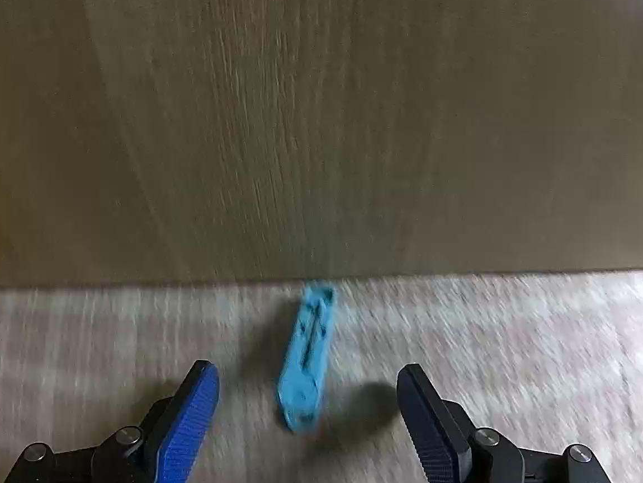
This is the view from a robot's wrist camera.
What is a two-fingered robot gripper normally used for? It is used for grasping, holding and moving objects.
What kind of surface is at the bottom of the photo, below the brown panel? A pale, woven-looking fabric surface
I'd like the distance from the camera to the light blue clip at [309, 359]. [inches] 5.1 inches
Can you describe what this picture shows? A small, narrow light blue plastic item lies between two dark gripper fingers, next to a brown wood-grain panel.
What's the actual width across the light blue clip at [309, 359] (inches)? 0.7 inches
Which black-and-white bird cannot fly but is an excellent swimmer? The penguin is a black-and-white bird that swims very well but cannot fly.
